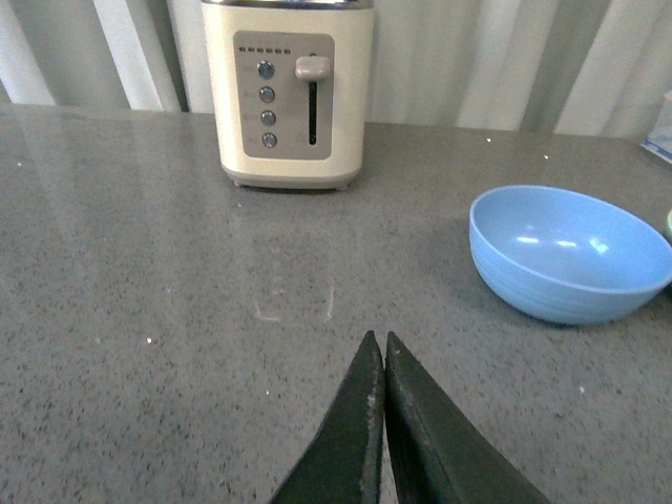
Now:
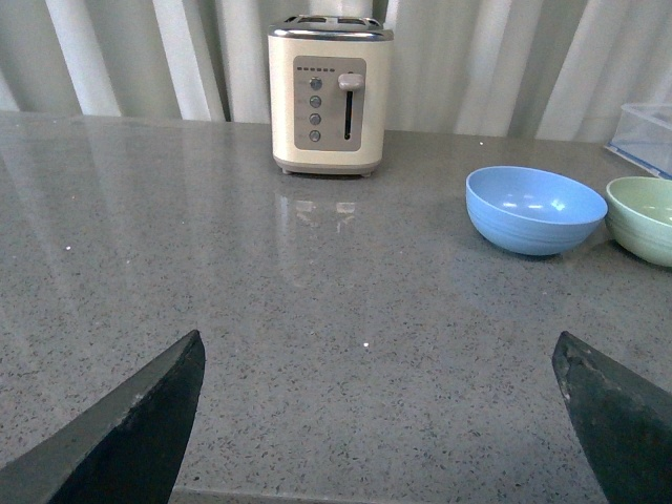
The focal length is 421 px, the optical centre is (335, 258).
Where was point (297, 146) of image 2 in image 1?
[248, 153]
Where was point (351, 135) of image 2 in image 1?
[317, 139]
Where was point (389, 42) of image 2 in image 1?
[366, 11]
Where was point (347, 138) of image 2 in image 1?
[312, 142]
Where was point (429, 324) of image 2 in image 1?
hidden
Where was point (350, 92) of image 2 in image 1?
[312, 82]
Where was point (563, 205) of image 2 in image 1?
[606, 246]
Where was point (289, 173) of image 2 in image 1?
[241, 186]
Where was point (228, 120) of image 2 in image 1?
[185, 110]
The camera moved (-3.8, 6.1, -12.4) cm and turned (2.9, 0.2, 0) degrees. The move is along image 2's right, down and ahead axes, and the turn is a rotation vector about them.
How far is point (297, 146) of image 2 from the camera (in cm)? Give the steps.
Same point in image 1: (248, 153)
Lens distortion: small
With the camera's turn undone = (248, 153) rotated by (-2.9, -0.2, 0) degrees = (247, 175)
Shift in x = 247 - 297 = -50 px
Pixels from centre = 247 - 335 = -88 px
Depth = (focal length · move right - pixels from centre · move ahead) / shift = (421 · (-3.8) - (-88) · (-12.4)) / (-50) = (-1599.8 - 1091.2) / (-50) = -2691 / (-50) = 53.8 cm
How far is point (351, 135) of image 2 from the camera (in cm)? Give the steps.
Same point in image 1: (317, 139)
Lens distortion: small
With the camera's turn undone = (317, 139) rotated by (-2.9, -0.2, 0) degrees = (316, 162)
Shift in x = 316 - 351 = -35 px
Pixels from centre = 316 - 335 = -19 px
Depth = (focal length · move right - pixels from centre · move ahead) / shift = (421 · (-3.8) - (-19) · (-12.4)) / (-35) = (-1599.8 - 235.6) / (-35) = -1835.4 / (-35) = 52.4 cm
